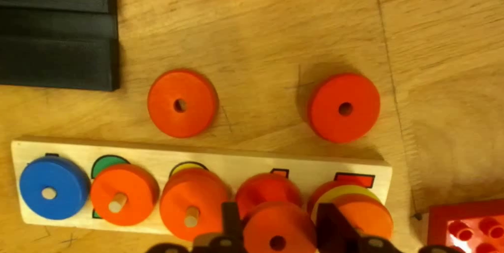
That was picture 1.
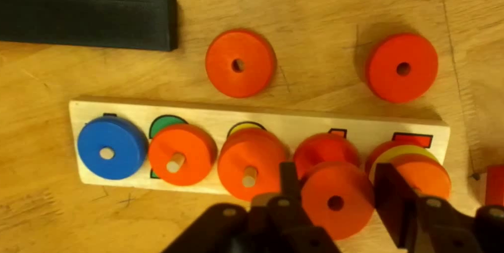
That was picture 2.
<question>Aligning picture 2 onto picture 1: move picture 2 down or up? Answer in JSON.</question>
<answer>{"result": "down"}</answer>
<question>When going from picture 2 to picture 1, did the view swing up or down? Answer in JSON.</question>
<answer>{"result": "up"}</answer>
